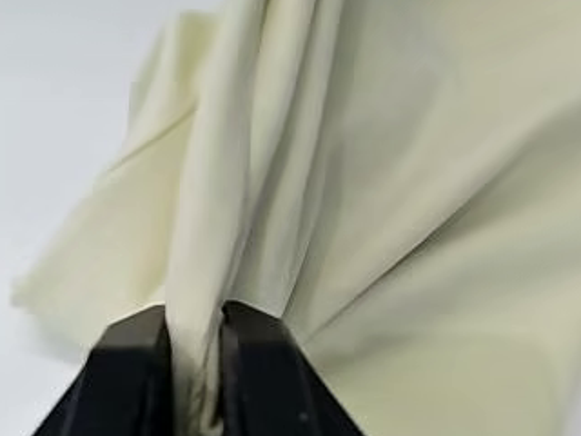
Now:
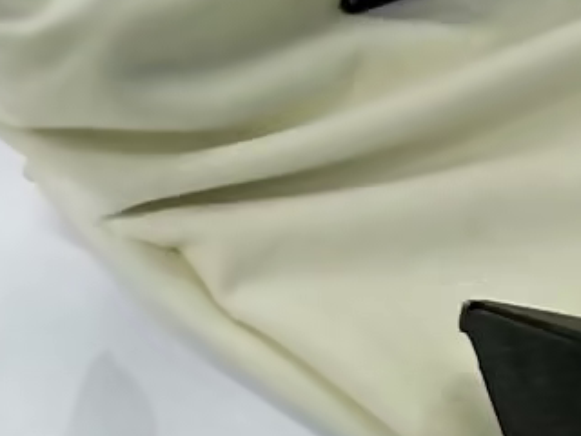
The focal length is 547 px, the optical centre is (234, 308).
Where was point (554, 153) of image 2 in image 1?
[480, 235]
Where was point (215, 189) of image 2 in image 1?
moved
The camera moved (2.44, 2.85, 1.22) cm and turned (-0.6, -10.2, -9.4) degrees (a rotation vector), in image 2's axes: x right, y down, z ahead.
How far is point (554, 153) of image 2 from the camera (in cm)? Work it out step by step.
In image 1: (480, 235)
Lens distortion: small
Corrected for the turn = (480, 235) rotated by (0.6, 10.2, 9.4) degrees = (619, 275)
Shift in y = 275 - 153 = 122 px
Pixels from centre = 275 - 308 = -33 px
Depth = (focal length * move down - pixels from centre * move ahead) / shift = (547 * 2.85 - (-33) * 1.22) / 122 = (1558.95 - (-40.26)) / 122 = 1599.21 / 122 = 13.1 cm
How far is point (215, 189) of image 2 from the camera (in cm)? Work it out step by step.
In image 1: it moved, so can't triangulate
Depth: about 14.5 cm
